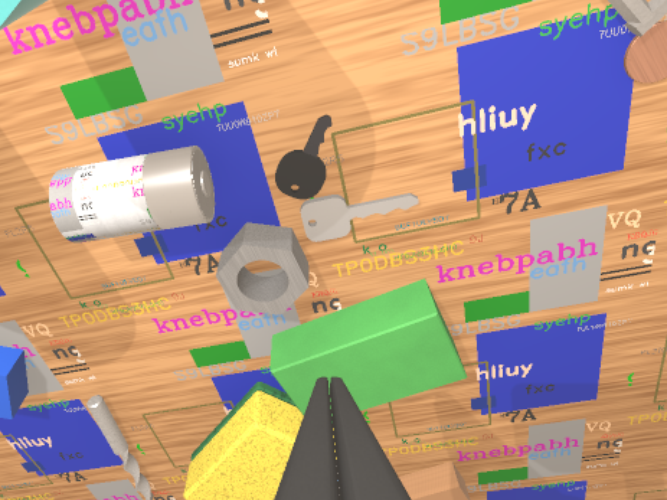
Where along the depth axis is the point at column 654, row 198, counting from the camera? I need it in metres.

0.239 metres

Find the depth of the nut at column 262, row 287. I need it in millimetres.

243 millimetres

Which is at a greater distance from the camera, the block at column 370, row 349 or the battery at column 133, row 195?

The block

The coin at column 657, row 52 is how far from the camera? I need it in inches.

7.9 inches

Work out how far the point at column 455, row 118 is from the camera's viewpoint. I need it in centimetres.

21.1 centimetres

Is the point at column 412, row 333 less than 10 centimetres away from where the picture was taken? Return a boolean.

False

